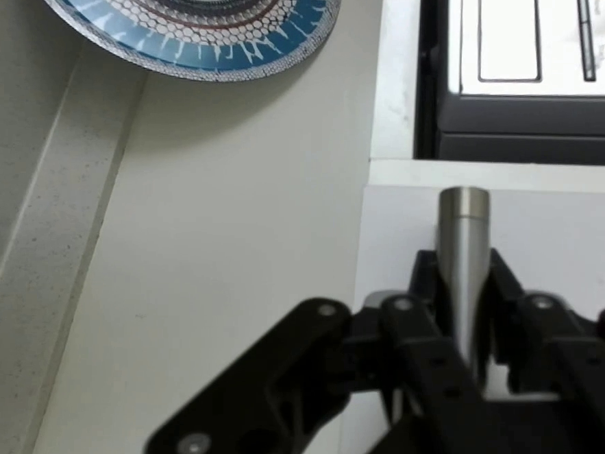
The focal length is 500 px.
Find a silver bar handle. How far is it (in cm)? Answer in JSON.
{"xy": [464, 232], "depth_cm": 14.9}
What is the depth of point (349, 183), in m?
0.624
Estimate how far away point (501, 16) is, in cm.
25.2
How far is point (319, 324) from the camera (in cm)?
11.5
